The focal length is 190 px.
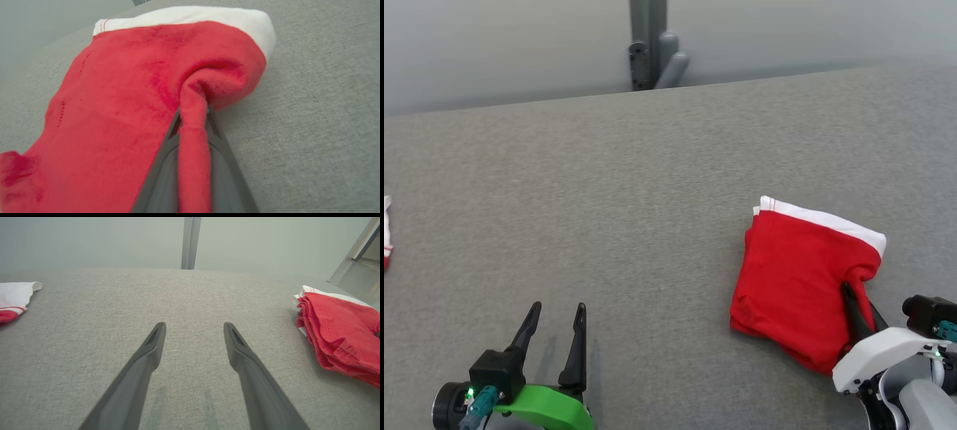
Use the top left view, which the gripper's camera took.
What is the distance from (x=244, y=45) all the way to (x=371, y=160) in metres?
0.089

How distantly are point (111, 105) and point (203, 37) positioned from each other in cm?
6.8

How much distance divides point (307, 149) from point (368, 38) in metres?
0.103

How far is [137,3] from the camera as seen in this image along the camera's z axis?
63.2 centimetres

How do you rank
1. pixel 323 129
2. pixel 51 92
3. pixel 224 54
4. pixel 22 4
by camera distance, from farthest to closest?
pixel 22 4
pixel 51 92
pixel 323 129
pixel 224 54

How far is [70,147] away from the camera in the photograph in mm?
119

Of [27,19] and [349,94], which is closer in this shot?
[349,94]

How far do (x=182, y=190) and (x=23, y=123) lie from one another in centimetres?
24.1

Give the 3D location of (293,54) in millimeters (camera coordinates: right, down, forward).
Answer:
(82, -41, 150)

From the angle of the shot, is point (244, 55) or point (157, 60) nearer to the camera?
point (244, 55)

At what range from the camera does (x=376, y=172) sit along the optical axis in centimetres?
9.7

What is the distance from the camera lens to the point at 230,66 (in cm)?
9.5

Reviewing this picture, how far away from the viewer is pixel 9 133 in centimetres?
21.4

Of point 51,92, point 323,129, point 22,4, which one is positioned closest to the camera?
point 323,129

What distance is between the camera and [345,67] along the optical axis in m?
0.130

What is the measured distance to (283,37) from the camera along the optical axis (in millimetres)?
164

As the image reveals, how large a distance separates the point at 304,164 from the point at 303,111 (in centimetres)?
3.4

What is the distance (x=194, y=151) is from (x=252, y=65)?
0.055 meters

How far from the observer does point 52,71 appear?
273mm

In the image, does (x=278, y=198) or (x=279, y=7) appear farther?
(x=279, y=7)

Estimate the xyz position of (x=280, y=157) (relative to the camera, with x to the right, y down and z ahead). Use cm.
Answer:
(5.3, 3.0, 11.5)

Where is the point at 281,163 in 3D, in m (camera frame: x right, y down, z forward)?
(0.052, 0.033, 0.113)

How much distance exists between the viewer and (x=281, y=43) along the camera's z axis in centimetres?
16.0
